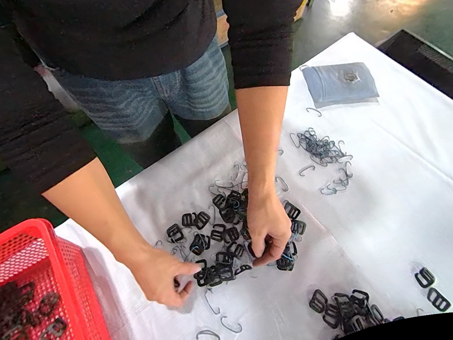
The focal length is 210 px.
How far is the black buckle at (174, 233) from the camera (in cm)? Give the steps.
Endpoints: (171, 225), (178, 242)
Physical size ≈ 3.5 cm
Size in pixels = √((178 - 171)² + (242 - 225)²) = 18 px
Depth = focal length × physical size / size in pixels = 210 × 3.5 / 18 = 40.8 cm
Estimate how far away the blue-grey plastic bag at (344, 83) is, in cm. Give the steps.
Endpoints: (307, 87), (374, 80)
Physical size ≈ 17.5 cm
Size in pixels = √((374 - 307)² + (87 - 80)²) = 67 px
Depth = focal length × physical size / size in pixels = 210 × 17.5 / 67 = 54.9 cm
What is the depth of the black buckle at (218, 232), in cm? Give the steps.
Endpoints: (218, 223), (218, 241)
Physical size ≈ 3.6 cm
Size in pixels = 241 - 223 = 18 px
Depth = focal length × physical size / size in pixels = 210 × 3.6 / 18 = 42.0 cm
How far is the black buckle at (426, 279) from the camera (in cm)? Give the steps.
Endpoints: (419, 270), (431, 285)
Physical size ≈ 3.6 cm
Size in pixels = √((431 - 419)² + (285 - 270)²) = 19 px
Depth = focal length × physical size / size in pixels = 210 × 3.6 / 19 = 39.8 cm
